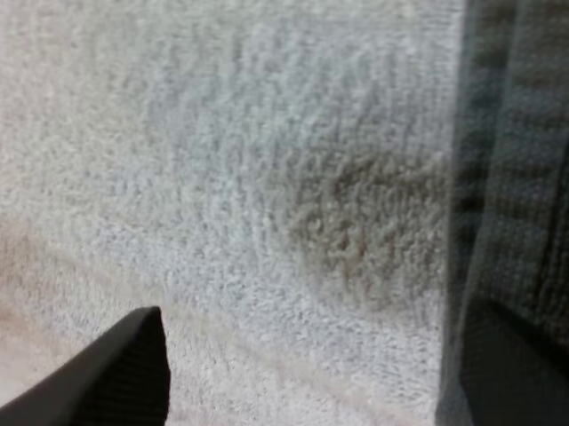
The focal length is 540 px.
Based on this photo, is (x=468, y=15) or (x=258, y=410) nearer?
(x=468, y=15)

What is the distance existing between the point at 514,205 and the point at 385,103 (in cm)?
3.9

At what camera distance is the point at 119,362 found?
0.307 ft

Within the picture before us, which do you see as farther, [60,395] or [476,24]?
[476,24]

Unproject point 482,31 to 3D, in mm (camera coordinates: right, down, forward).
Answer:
(40, -40, 115)

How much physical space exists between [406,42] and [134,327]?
3.35 inches

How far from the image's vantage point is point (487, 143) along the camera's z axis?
0.114m

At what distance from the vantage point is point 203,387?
0.206 m

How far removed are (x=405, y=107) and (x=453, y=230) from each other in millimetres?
31

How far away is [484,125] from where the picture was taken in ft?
0.387

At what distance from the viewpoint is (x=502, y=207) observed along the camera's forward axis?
11.4 centimetres

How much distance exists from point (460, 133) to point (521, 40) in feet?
0.074

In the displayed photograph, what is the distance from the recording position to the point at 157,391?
4.23 inches

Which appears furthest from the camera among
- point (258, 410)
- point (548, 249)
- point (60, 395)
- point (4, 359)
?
point (4, 359)

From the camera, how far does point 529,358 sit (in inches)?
3.31

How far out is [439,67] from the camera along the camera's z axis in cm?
12.2

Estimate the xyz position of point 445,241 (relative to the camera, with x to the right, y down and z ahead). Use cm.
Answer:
(3.7, 0.5, 12.8)

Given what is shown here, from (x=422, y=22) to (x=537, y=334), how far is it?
2.80 inches

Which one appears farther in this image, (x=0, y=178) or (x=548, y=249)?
(x=0, y=178)

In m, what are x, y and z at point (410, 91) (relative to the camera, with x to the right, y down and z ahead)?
(0.028, -0.030, 0.127)

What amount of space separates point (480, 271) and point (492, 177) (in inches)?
0.86

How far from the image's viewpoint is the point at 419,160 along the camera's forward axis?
0.130 meters

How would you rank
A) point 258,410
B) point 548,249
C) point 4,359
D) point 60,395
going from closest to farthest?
point 60,395 < point 548,249 < point 258,410 < point 4,359
